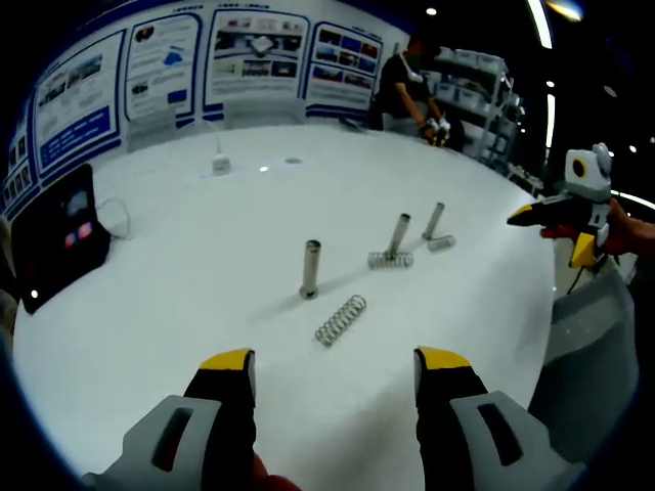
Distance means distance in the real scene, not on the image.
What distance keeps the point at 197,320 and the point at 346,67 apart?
106.11 inches

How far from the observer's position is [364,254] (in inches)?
9.99

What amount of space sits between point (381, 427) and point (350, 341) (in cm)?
7.6

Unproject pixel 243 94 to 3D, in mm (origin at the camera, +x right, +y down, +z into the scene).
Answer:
(-806, -1436, 1499)

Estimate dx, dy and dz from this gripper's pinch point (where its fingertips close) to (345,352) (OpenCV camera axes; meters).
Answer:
(0.008, 0.021, 0.042)

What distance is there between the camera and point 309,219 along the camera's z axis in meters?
0.29

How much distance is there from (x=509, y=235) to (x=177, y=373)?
23.82 inches

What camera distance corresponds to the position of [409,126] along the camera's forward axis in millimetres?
1365

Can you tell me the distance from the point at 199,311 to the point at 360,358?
0.14 meters

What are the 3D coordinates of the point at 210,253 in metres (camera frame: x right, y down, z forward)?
(-0.135, 0.003, 0.218)

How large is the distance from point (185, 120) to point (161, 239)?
1.92 meters

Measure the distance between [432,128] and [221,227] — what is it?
1470 mm

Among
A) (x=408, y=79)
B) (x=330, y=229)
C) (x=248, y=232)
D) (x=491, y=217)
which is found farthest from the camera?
(x=408, y=79)

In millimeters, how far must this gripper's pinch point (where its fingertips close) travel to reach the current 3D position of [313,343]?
51

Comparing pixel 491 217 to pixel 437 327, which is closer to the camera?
pixel 437 327

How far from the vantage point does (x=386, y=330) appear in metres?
0.18

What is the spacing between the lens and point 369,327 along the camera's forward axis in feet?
0.58

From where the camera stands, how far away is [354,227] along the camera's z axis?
29.4 cm

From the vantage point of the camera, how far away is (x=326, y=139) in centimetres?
73.9

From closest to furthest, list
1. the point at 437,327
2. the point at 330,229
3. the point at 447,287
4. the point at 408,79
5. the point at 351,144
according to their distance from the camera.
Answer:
1. the point at 437,327
2. the point at 447,287
3. the point at 330,229
4. the point at 351,144
5. the point at 408,79

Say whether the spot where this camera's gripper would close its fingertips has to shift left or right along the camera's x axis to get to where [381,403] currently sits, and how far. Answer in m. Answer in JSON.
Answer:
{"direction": "right", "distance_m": 0.033}

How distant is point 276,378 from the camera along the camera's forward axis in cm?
13.3

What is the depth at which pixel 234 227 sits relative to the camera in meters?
0.26

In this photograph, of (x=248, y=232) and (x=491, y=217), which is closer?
(x=248, y=232)

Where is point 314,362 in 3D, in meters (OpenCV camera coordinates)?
(-0.012, 0.084, 0.148)

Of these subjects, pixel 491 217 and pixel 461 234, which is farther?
pixel 491 217

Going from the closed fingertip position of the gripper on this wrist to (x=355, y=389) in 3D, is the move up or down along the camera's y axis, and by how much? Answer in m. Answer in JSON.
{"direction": "down", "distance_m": 0.042}
